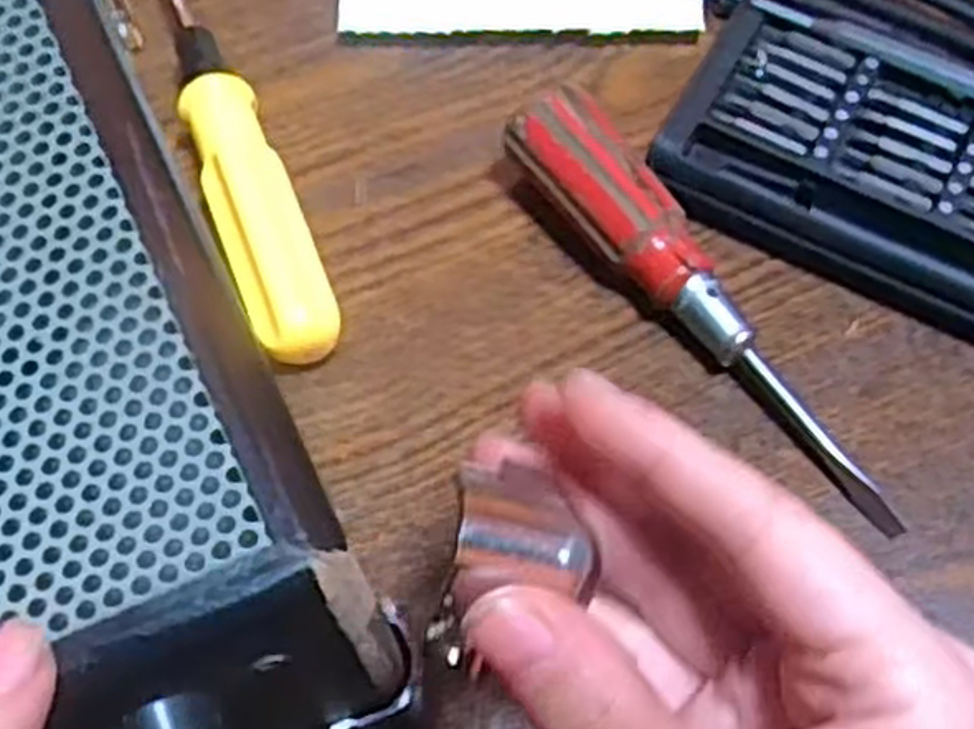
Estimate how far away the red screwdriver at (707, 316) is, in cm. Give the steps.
Edges: (529, 101), (890, 539)
Physical span across the line of sight ~ 14.0 cm
Apparent span = sqrt((890 - 529)**2 + (539 - 101)**2) = 568 px
Focal length ~ 1110 px
Distance = focal length * physical span / apparent span = 1110 * 14.0 / 568 = 27.4 cm
